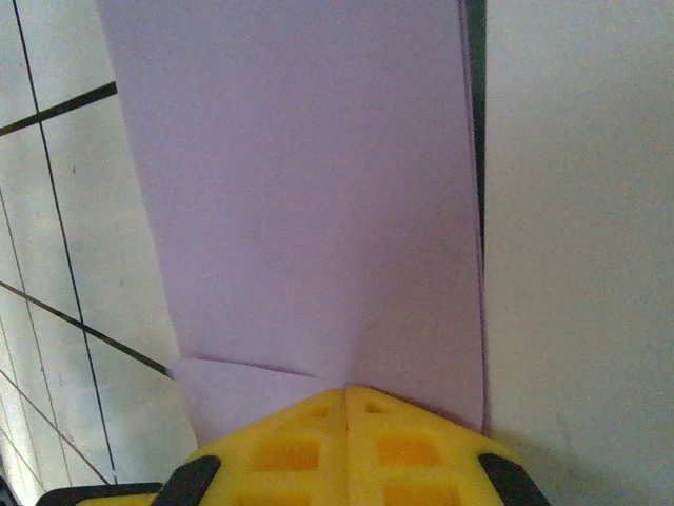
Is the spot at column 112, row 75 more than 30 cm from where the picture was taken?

nope

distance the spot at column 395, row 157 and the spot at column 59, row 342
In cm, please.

25.0 cm

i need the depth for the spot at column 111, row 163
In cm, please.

14.7 cm

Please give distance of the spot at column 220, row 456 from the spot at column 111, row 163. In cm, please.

12.2 cm

